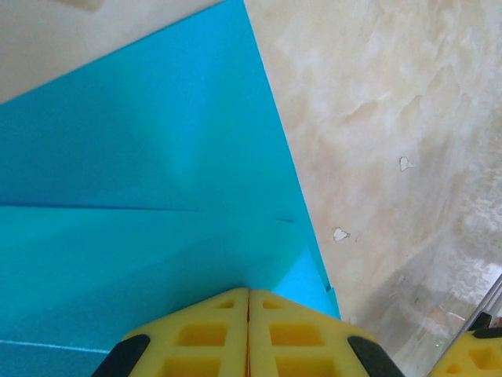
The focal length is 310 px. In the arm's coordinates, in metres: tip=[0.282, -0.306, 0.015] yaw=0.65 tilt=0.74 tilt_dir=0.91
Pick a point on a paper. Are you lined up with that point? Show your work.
Paper: pixel (157, 196)
Spot straight below the gripper: (244, 301)
Error right in the image: about -0.025 m
Error up in the image: about 0.039 m
Image right, in the arm's axes = (cos(yaw), sin(yaw)) = (cos(0.65), sin(0.65)) = (0.796, 0.605)
Image up, in the arm's axes = (-sin(yaw), cos(yaw)) = (-0.605, 0.796)
Move = error right * image right + error up * image up = -0.025 * (0.796, 0.605) + 0.039 * (-0.605, 0.796) = (-0.043, 0.016) m
Target = tip + move = (0.282, -0.306) + (-0.043, 0.016) = (0.239, -0.290) m
Distance to move = sqrt((-0.043)^2 + 0.016^2) = 0.046 m
Lined up (within 0.02 m)? 0.046 >= 0.02, so no
